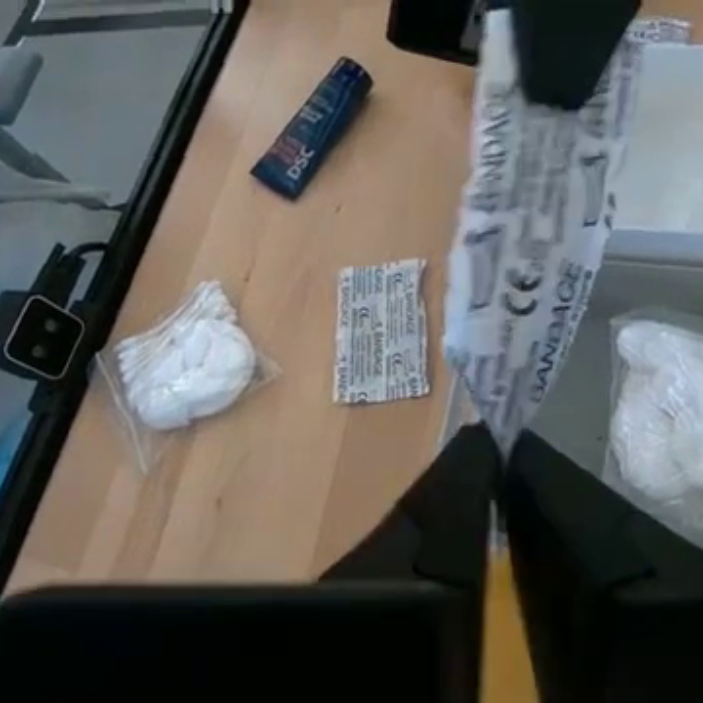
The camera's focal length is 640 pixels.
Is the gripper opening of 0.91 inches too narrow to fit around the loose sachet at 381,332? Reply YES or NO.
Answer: YES.
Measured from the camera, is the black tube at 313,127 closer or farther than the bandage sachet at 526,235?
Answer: farther
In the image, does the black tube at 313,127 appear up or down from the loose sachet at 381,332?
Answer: up
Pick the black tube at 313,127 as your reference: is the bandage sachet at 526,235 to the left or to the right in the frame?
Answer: right
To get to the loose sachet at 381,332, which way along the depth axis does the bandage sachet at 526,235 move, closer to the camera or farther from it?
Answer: farther
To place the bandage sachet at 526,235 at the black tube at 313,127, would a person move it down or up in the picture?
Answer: up
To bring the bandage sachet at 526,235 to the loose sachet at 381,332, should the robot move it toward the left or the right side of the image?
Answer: left
